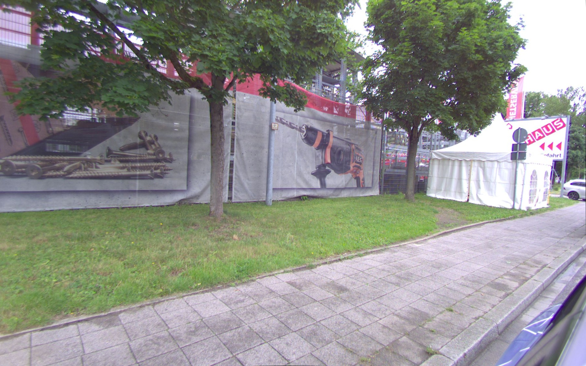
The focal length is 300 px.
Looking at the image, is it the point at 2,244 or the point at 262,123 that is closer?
the point at 2,244

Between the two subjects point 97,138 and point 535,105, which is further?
point 535,105

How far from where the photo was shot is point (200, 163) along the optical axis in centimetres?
870

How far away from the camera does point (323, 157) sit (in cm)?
1190

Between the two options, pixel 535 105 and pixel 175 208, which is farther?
pixel 535 105

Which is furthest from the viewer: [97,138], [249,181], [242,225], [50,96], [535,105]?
[535,105]

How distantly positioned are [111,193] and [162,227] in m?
2.73

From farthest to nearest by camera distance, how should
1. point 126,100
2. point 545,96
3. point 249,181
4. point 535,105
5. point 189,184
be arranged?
point 535,105 → point 545,96 → point 249,181 → point 189,184 → point 126,100

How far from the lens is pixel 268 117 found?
10103 mm

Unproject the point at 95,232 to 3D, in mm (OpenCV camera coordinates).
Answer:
(-3043, 810, 4768)

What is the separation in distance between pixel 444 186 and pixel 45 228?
50.6 ft

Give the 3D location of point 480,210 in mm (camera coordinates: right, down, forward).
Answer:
(6795, 1055, 10736)

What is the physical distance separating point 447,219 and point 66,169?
10030 millimetres

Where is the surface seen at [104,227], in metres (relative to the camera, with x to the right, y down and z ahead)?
(-3.16, 0.79, 5.19)

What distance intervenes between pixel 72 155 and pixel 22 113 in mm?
2915

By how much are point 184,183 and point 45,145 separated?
3.13 m

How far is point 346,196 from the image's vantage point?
40.5ft

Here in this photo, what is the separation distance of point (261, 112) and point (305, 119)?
1.96 metres

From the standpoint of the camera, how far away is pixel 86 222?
18.0 feet

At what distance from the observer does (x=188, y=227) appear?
592 cm

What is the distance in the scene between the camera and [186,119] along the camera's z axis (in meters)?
8.32

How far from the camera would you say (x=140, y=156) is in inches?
302

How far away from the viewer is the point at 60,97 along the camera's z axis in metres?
4.42
